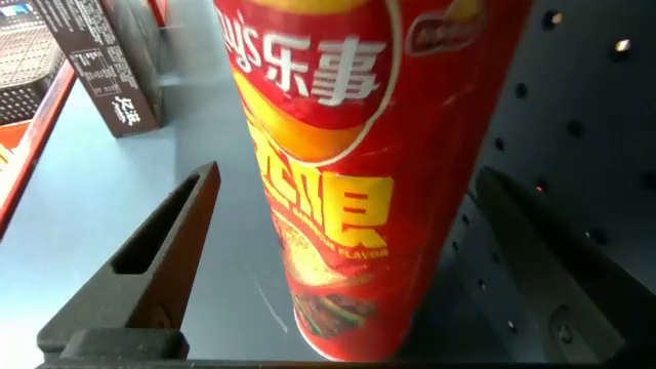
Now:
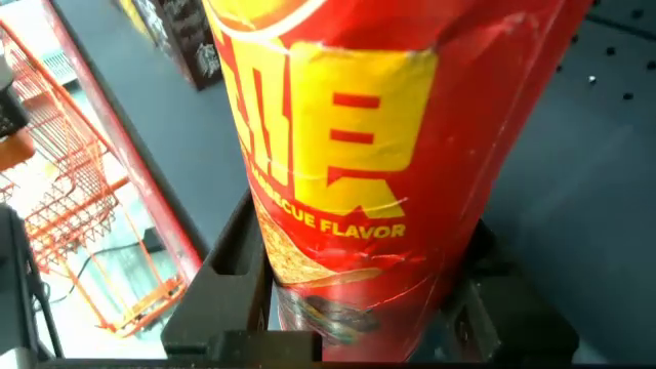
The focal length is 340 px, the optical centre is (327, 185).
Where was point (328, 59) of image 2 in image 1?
moved
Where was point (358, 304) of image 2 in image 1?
moved
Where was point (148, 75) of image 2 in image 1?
hidden
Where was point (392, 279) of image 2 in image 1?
on the gripper
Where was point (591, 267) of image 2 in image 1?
out of view
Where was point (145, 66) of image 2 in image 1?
hidden
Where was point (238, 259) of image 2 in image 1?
on the gripper
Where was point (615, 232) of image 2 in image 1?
out of view
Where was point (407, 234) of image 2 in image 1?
on the gripper
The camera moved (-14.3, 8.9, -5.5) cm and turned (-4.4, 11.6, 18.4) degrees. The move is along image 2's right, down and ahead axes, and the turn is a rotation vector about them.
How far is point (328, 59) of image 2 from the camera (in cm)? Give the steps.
Same point in image 1: it moved, so can't triangulate
Estimated depth ≈ 4.1 cm
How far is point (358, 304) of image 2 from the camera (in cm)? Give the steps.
Same point in image 1: it moved, so can't triangulate
Estimated depth ≈ 8.0 cm
